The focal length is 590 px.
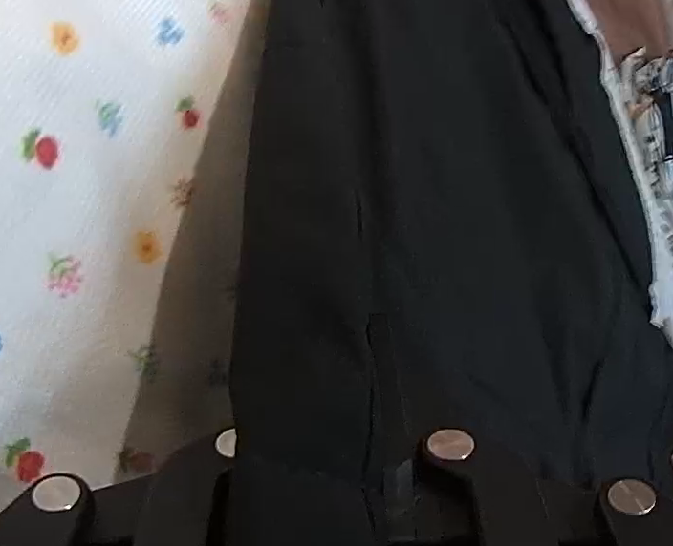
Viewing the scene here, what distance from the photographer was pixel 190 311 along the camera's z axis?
12.3cm

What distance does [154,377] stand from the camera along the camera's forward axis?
11.2 centimetres

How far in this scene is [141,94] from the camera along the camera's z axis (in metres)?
0.119

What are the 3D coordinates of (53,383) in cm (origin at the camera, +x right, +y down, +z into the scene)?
(-4.9, 2.1, 9.3)

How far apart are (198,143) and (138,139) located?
1.9 centimetres

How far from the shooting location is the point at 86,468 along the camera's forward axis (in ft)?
0.314

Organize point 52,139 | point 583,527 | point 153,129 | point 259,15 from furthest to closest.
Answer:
point 259,15
point 153,129
point 52,139
point 583,527

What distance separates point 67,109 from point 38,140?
0.010m

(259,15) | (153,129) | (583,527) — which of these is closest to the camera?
(583,527)

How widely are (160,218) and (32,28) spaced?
0.156 feet

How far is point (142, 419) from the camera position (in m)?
0.108

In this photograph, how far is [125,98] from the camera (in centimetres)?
11.5

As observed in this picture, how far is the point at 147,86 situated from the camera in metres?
0.121

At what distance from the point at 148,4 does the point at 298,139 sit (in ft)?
0.165

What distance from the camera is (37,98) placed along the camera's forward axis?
0.097m

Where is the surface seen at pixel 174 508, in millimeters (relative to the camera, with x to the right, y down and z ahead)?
(-21, 32, 71)

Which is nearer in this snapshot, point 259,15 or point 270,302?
point 270,302

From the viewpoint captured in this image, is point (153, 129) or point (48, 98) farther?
point (153, 129)

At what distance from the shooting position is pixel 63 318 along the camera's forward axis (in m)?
0.097

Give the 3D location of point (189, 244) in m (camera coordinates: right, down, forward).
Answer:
(-0.032, -0.006, 0.126)

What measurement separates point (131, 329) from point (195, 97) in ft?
0.193

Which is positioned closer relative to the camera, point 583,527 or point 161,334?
point 583,527
